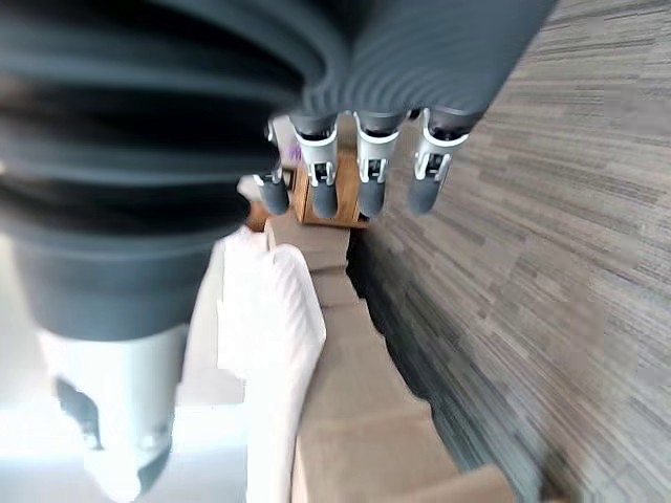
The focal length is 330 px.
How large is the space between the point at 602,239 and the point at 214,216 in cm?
84.4

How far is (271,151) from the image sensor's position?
6.9 centimetres

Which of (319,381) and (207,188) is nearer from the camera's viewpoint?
(207,188)

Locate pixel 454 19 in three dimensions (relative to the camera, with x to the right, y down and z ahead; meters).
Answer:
(0.026, -0.049, 0.065)

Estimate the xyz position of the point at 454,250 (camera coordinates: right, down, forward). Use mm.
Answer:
(436, -57, 1082)

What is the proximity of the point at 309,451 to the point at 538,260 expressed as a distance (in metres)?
0.689

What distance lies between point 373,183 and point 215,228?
0.369 feet

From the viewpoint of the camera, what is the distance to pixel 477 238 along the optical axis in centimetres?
99.0

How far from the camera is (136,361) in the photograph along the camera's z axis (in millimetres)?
72

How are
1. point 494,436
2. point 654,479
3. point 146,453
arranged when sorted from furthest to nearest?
1. point 494,436
2. point 654,479
3. point 146,453

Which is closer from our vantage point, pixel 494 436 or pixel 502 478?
pixel 502 478

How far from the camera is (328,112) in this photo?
0.089m

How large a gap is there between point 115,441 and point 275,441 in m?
0.765

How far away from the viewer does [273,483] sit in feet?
2.365

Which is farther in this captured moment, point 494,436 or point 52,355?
point 494,436

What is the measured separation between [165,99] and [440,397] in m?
1.217

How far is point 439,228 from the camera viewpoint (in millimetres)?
1164

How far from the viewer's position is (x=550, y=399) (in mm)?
750

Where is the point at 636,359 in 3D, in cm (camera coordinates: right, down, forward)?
(57.5, 16.7, 60.1)

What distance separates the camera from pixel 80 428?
77 millimetres

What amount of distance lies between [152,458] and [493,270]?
99.2 cm

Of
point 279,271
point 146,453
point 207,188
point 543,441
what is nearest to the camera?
point 207,188

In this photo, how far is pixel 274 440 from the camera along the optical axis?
76.1 cm
